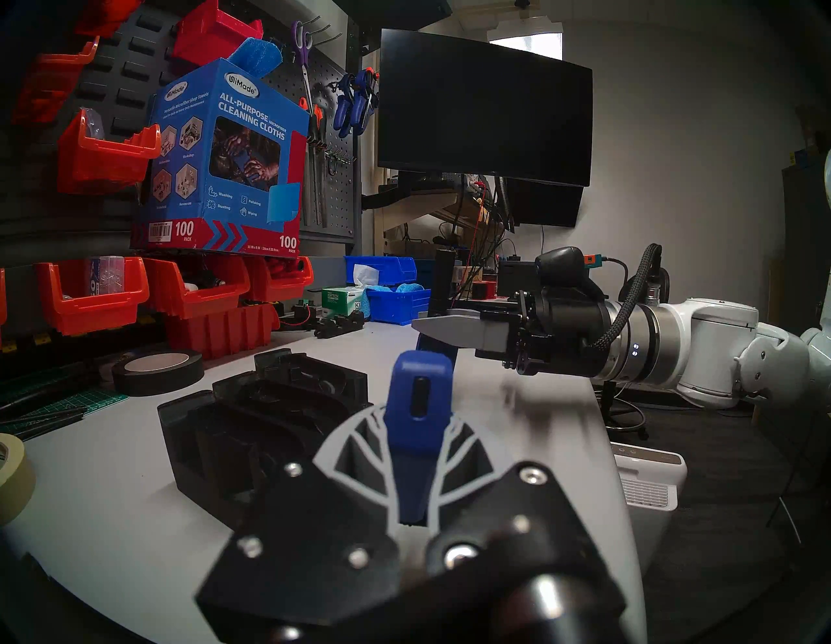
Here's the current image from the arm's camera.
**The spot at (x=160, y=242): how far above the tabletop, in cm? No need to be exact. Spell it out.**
Seventeen centimetres.

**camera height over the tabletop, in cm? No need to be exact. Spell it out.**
Fourteen centimetres.

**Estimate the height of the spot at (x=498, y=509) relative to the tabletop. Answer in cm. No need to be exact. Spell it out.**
Nine centimetres.

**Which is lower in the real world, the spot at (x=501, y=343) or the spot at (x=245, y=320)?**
The spot at (x=245, y=320).

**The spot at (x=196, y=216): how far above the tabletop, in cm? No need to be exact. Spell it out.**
Twenty centimetres.

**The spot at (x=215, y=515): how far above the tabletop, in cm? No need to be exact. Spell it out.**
Zero centimetres.

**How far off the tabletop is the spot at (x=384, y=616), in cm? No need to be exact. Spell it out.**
Nine centimetres.

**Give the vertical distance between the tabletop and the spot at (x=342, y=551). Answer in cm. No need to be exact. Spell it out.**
Nine centimetres.

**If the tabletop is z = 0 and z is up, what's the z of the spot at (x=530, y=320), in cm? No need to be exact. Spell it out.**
Nine centimetres.

